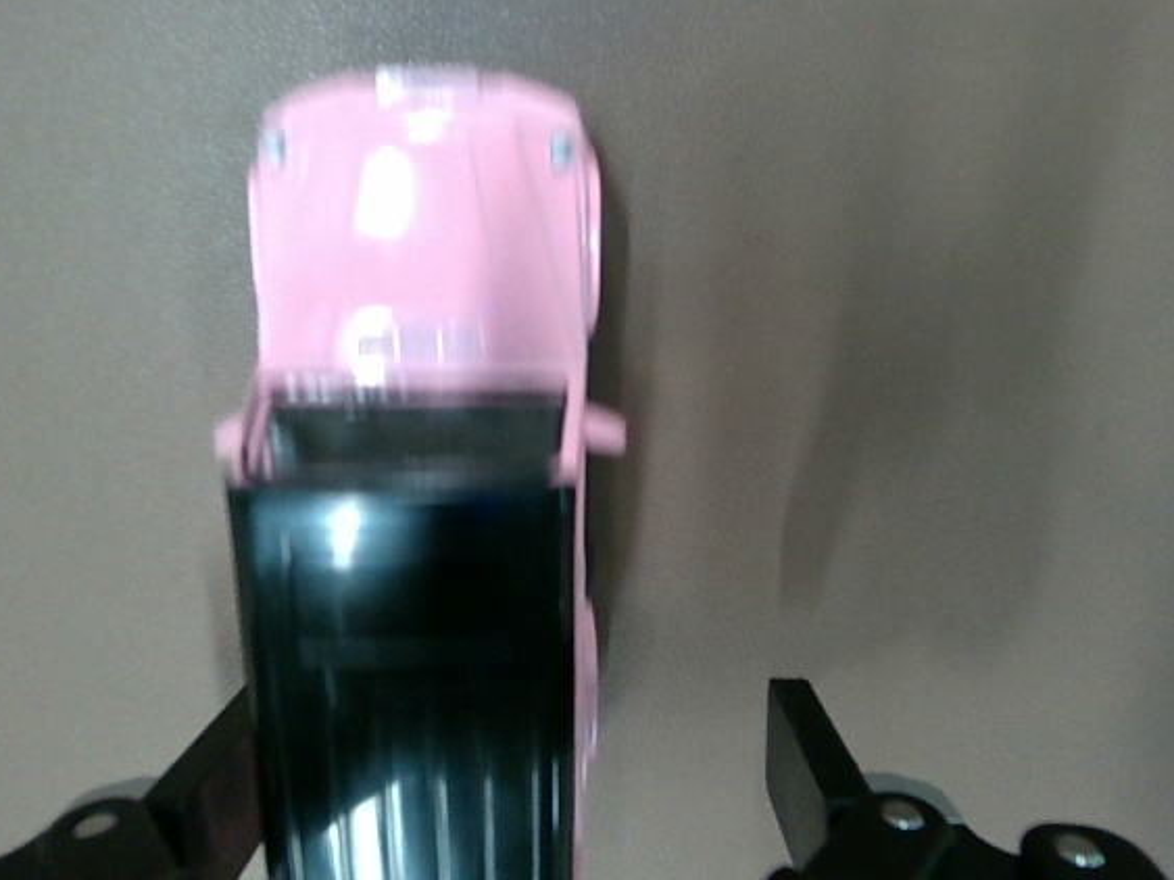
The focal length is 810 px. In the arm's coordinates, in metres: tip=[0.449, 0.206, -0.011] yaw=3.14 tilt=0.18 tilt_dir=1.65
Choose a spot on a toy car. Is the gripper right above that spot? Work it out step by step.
Toy car: pixel (405, 447)
Going straight down, the gripper lands at: (531, 693)
Offset right in the image: about -0.012 m
Offset up in the image: about 0.066 m
Image right, in the arm's axes = (cos(yaw), sin(yaw)) = (cos(3.14), sin(3.14)) = (-1.000, 0.002)
Image up, in the arm's axes = (-sin(yaw), cos(yaw)) = (-0.002, -1.000)
Move = offset right * image right + offset up * image up = -0.012 * (-1.000, 0.002) + 0.066 * (-0.002, -1.000) = (0.012, -0.066) m
Goal = tip + move = (0.449, 0.206) + (0.012, -0.066) = (0.461, 0.140) m
Distance to move = sqrt(0.012^2 + (-0.066)^2) = 0.067 m
Lined up (within 0.02 m)? 0.067 >= 0.02, so no
